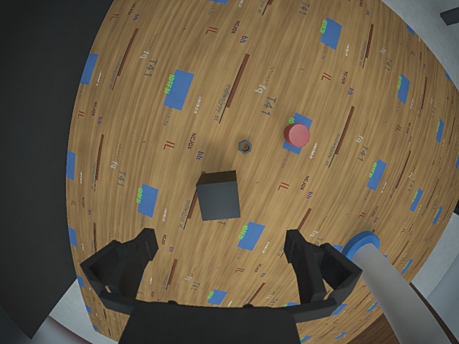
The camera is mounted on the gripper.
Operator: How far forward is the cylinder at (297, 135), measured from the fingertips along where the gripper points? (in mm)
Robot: ~107mm
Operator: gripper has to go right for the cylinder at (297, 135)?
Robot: yes
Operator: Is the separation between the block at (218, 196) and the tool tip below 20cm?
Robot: yes
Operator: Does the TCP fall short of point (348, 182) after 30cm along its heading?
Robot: no
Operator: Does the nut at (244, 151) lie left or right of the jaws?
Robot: right
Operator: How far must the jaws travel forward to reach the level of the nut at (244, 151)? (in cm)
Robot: ~12.1cm
